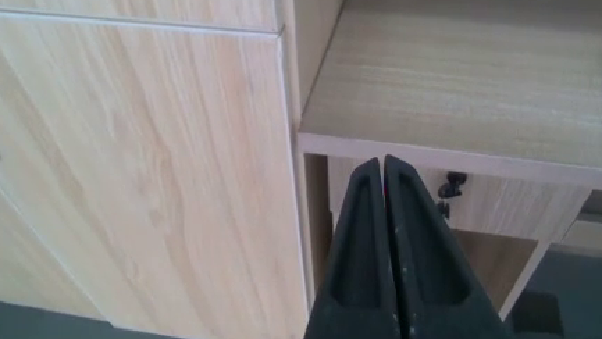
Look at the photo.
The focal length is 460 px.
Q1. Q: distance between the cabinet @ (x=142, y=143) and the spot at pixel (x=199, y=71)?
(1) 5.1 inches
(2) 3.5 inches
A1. 1

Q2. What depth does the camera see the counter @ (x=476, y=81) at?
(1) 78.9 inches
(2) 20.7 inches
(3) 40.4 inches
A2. 2

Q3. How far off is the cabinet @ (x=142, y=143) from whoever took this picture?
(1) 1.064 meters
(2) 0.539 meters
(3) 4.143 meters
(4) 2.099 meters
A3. 2

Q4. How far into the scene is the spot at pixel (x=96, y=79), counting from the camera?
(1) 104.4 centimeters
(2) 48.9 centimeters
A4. 2

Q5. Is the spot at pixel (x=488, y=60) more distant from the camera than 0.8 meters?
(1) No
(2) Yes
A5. 1

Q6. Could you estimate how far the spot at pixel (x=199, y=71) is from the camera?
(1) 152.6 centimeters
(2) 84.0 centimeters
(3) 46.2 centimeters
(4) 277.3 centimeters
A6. 3

